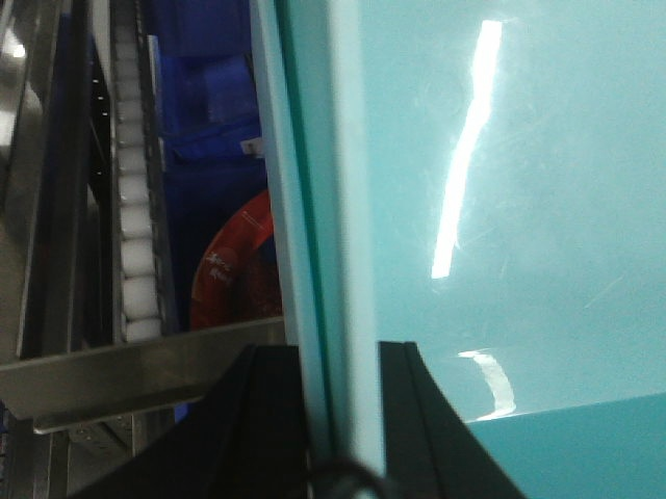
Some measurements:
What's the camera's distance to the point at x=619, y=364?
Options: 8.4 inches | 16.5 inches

8.4 inches

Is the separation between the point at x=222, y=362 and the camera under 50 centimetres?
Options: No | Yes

Yes

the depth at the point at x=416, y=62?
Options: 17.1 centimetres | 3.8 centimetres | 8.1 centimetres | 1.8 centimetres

17.1 centimetres

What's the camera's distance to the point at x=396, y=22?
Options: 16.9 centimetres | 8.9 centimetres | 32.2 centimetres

16.9 centimetres

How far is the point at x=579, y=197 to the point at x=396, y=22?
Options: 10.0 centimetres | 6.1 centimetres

10.0 centimetres

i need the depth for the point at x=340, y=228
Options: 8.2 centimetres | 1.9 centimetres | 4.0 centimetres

8.2 centimetres

